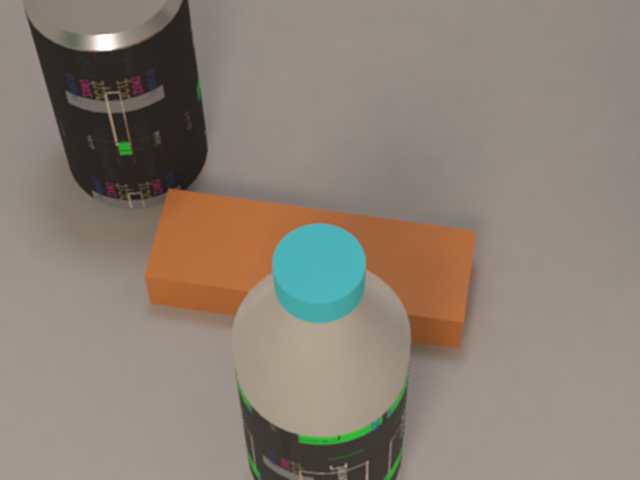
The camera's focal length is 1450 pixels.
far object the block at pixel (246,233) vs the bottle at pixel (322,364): The block
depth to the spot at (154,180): 65 cm
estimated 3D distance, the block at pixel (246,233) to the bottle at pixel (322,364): 16 cm
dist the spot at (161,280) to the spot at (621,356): 20 cm
